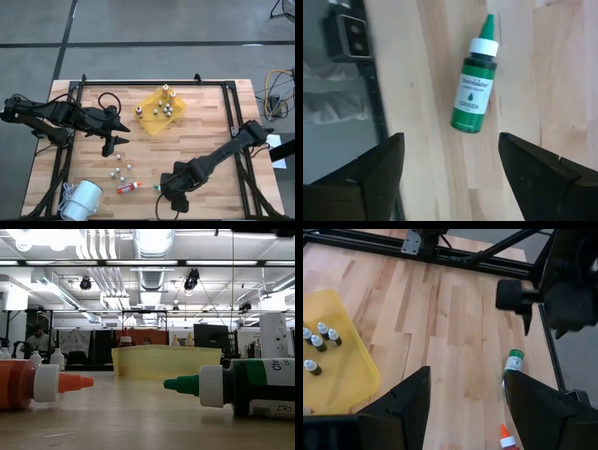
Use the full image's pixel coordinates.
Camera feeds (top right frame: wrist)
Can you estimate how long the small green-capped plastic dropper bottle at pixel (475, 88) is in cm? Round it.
12cm
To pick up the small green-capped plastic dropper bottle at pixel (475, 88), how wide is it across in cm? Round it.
3cm
